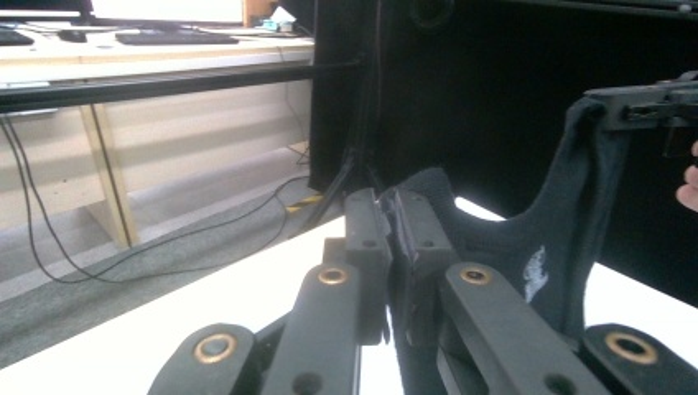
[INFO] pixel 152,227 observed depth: 1546mm
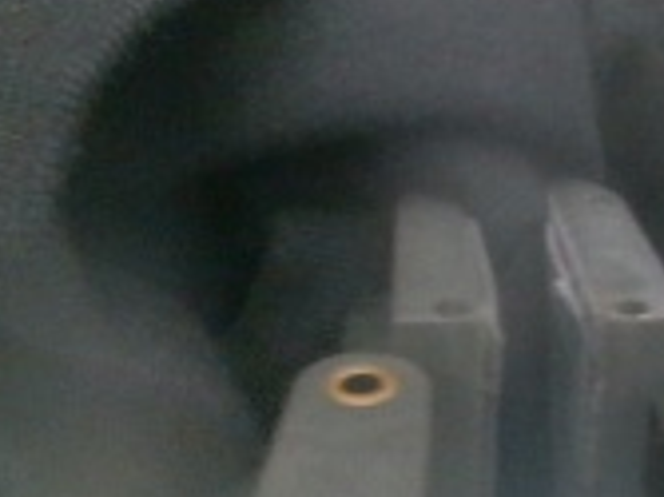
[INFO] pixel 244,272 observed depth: 118mm
